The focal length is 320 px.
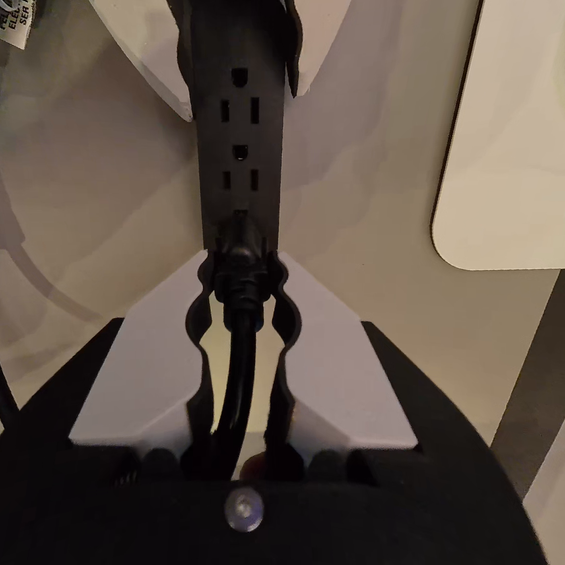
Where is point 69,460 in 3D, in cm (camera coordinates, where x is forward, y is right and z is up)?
(5.4, -3.9, -3.3)

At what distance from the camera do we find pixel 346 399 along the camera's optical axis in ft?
0.241

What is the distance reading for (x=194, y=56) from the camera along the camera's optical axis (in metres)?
0.128

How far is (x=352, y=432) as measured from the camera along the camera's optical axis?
0.218 ft

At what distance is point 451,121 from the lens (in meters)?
0.177

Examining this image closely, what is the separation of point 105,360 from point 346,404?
0.057 metres

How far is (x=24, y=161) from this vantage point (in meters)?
0.154

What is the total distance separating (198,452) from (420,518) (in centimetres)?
5.7

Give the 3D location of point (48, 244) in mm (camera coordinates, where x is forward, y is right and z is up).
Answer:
(172, -137, 22)

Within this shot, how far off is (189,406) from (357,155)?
6.08 inches

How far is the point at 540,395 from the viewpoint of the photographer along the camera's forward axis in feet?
0.856

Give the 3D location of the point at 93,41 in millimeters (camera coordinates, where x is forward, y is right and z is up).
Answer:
(140, -88, 111)

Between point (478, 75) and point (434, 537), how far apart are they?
0.620 feet

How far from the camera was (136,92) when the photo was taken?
0.494 ft

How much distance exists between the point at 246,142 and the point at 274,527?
0.138m

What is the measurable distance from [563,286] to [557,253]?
0.092 feet

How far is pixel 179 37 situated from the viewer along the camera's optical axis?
108mm

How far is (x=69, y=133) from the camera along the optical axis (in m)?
0.153
